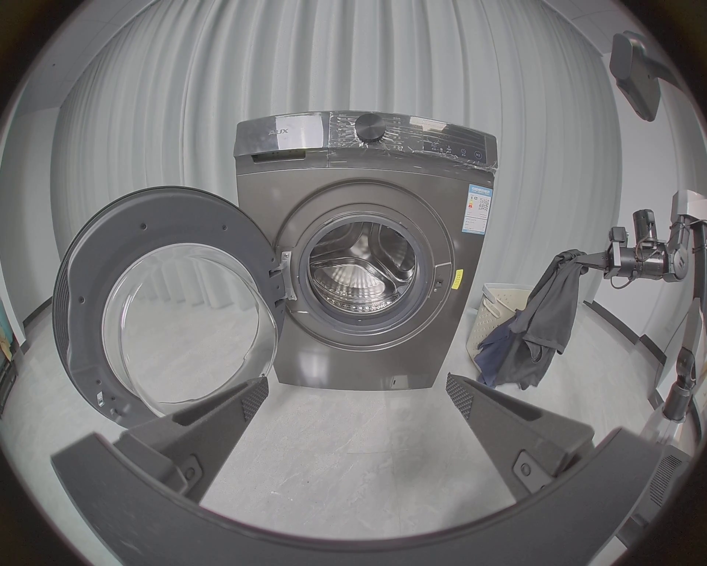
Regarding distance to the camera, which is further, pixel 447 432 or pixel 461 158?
pixel 447 432

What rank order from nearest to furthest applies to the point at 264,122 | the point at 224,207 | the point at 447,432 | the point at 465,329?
the point at 224,207
the point at 264,122
the point at 447,432
the point at 465,329

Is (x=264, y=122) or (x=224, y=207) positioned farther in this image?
(x=264, y=122)

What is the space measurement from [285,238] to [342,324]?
27.4cm

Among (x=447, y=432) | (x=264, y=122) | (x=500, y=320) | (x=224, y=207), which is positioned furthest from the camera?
(x=500, y=320)

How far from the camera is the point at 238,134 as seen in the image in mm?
310

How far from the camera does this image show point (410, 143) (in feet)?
1.045

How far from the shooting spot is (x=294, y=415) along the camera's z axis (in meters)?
0.561

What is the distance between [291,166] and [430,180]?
0.952ft

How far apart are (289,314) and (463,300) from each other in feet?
1.582

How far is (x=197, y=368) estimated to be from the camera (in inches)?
26.27

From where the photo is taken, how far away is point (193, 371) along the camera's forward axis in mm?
641

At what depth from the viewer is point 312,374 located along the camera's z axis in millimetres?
617

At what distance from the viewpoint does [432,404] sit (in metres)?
0.607

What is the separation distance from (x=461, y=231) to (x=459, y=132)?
22.2 cm

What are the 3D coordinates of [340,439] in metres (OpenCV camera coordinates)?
(-0.041, 0.493, 0.498)

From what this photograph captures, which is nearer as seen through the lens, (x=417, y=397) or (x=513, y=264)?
(x=417, y=397)

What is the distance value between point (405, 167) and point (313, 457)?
2.594ft

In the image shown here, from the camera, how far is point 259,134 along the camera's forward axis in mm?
313

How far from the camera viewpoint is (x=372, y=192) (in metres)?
0.380

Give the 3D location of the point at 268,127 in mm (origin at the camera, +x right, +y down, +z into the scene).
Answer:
(-177, -323, 309)

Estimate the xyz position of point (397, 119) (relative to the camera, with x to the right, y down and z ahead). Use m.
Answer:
(0.087, -0.326, 0.306)

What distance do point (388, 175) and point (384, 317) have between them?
37.0cm
